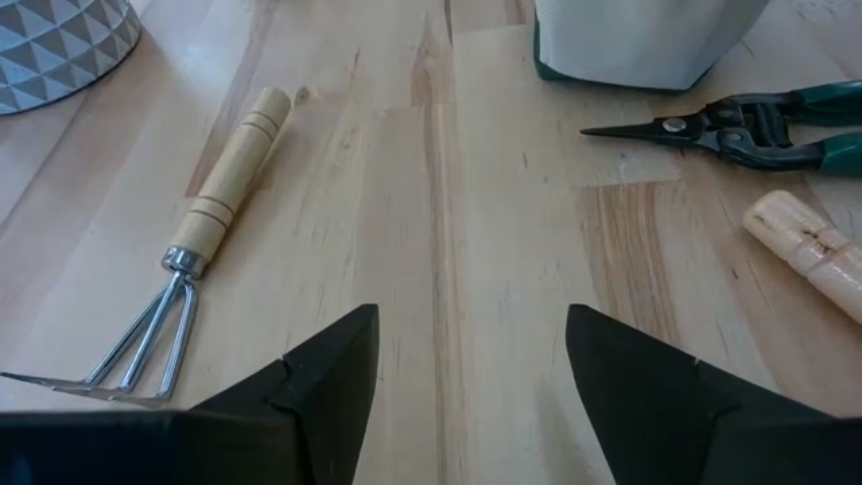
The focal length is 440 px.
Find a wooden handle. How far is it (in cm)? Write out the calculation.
Pixel: (800, 236)
Edge pixels: (799, 273), (836, 228)
Size in pixels = √((836 − 799)² + (273 − 228)²) = 58 px
Actual size ≈ 1.8 cm
Distance = focal length × actual size / size in pixels = 440 × 1.8 / 58 = 13.7 cm
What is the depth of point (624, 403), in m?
0.080
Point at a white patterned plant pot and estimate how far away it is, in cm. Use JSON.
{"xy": [68, 38], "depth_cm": 25.6}
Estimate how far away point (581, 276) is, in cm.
15.6
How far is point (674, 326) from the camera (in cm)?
14.2
